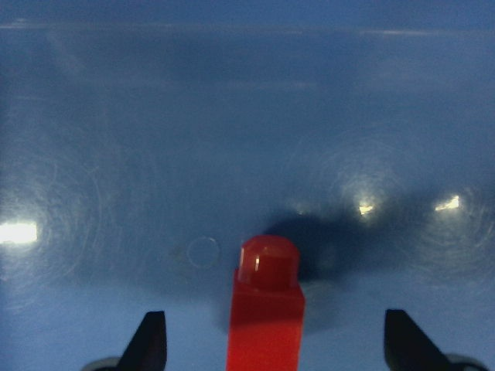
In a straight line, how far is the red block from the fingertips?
About 0.4 in
